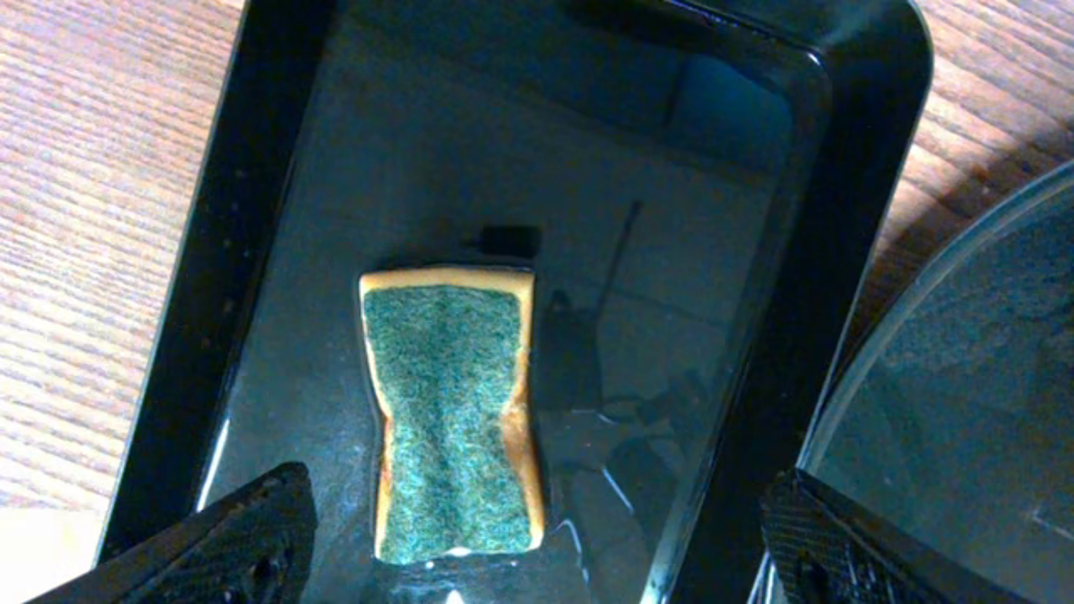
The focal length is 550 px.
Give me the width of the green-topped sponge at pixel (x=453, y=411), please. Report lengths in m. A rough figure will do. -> approximately 0.05 m
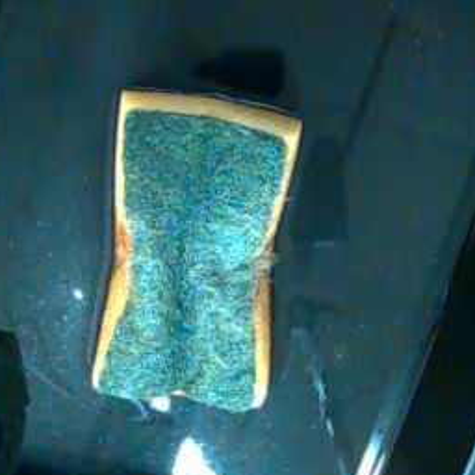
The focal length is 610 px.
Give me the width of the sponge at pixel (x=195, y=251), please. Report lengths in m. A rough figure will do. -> approximately 0.05 m
